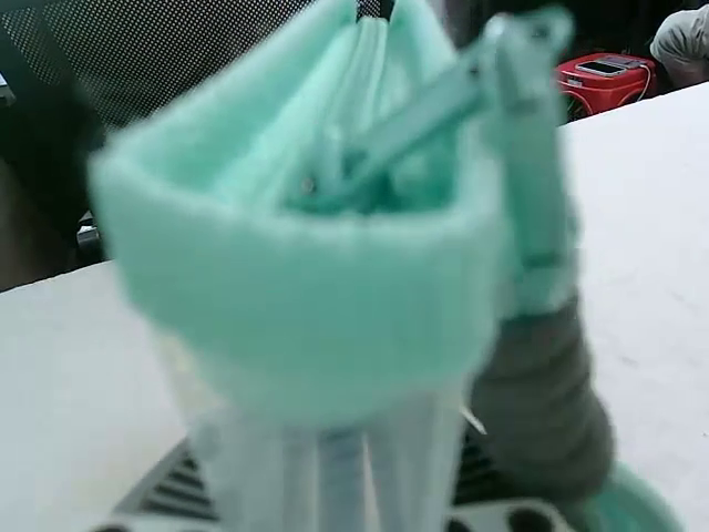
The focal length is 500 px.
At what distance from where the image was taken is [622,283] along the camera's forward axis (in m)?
0.32

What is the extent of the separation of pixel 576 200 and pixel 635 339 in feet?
0.51

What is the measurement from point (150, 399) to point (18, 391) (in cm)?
9.7

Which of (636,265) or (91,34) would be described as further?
(91,34)

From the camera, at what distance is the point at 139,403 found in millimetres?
301

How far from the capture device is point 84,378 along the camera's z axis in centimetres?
32.5

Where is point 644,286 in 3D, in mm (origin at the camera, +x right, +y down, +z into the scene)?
(182, 12, 317)

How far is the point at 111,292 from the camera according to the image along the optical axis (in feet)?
1.30

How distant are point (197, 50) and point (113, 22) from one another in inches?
3.80

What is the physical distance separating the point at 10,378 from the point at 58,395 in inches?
1.87

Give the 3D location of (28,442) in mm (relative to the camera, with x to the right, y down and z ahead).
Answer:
(-190, 101, 289)

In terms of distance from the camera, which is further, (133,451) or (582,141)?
(582,141)

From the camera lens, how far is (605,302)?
31.1 cm

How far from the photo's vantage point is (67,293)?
40.5 cm

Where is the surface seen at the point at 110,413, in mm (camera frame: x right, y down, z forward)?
(-146, 87, 298)

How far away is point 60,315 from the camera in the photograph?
0.38 metres

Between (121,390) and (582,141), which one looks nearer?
(121,390)

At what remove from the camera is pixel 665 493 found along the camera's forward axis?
21.5 centimetres

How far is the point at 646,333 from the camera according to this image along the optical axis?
287 millimetres

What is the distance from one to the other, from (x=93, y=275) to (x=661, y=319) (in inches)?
16.48

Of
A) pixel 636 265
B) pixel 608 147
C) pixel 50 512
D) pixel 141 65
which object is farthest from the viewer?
pixel 141 65

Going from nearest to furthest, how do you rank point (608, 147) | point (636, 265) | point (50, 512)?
point (50, 512), point (636, 265), point (608, 147)

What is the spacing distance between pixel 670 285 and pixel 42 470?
38.3 centimetres
